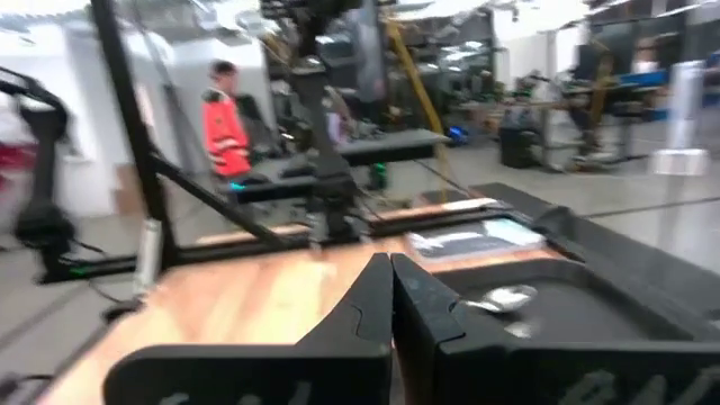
Quick one: depth of the spot at pixel column 515, row 259? In m, please.
=> 0.59
Does the spot at pixel column 619, row 165 sit beyond the 7 metres mark from the camera?
=> nope
Tell me if the spot at pixel column 196, row 42 is farther away than the spot at pixel column 586, row 151.
=> yep
